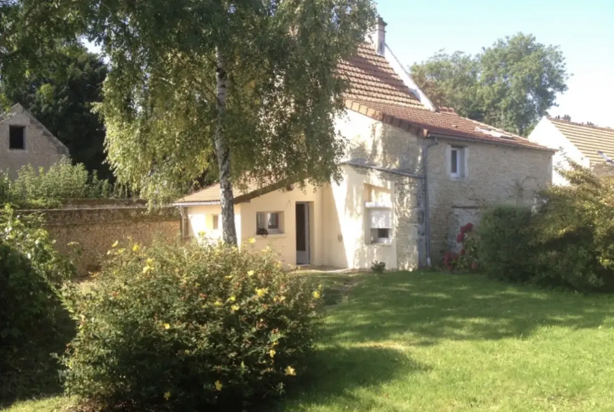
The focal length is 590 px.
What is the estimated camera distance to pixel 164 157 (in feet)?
51.3

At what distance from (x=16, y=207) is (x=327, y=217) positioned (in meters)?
9.93

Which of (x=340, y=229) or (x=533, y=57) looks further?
(x=533, y=57)

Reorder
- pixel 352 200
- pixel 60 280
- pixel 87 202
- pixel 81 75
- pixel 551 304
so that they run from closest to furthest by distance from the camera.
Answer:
pixel 60 280
pixel 551 304
pixel 352 200
pixel 87 202
pixel 81 75

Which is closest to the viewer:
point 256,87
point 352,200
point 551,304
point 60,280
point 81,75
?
point 60,280

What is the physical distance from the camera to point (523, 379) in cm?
688

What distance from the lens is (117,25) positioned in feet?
32.9

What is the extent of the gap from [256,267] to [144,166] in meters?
9.51

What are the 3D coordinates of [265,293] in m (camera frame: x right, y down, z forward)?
(-0.47, 0.99, 6.66)

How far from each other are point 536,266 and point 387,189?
233 inches

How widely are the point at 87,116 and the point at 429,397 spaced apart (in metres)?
32.5

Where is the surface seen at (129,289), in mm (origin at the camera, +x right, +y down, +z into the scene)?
(-1978, 935, 6531)

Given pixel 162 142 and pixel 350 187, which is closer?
pixel 162 142

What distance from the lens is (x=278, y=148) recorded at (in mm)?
14852

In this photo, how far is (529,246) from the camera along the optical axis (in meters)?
13.9

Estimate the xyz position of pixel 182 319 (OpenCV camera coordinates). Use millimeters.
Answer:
(-1338, 1223, 6297)

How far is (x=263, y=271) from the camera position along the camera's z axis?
707cm

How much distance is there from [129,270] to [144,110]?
28.1ft

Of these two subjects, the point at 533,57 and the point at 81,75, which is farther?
the point at 533,57

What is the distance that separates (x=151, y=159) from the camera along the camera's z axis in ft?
51.3

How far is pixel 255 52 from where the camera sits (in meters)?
14.1

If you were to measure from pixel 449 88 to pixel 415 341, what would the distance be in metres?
54.3

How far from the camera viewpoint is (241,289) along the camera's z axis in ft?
21.8
